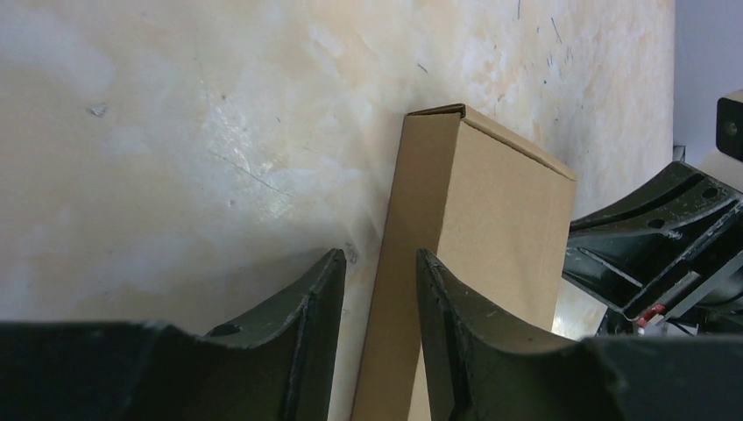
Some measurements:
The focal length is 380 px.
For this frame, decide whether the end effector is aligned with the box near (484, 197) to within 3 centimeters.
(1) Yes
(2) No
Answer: 2
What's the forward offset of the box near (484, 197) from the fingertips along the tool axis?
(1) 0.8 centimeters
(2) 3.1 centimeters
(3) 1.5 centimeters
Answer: 2
